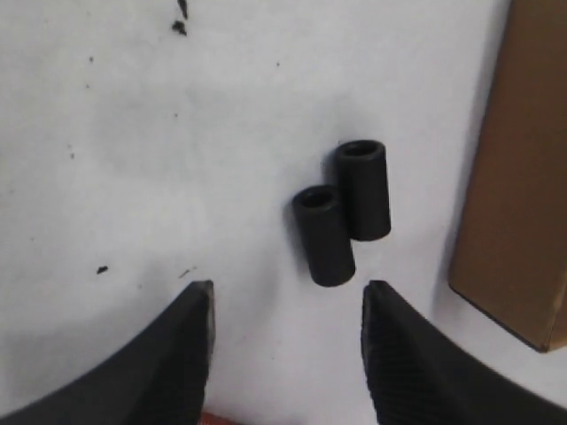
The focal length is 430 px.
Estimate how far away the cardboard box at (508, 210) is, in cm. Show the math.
True size: about 12.5 cm
Endpoints: (508, 22), (508, 328)
Size in the image = 328 - 22 = 306 px
Distance from the camera = focal length * true size / size in the image = 430 * 12.5 / 306 = 17.6 cm
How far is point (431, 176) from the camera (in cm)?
19.1
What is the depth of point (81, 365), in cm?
14.8
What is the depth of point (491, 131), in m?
0.187
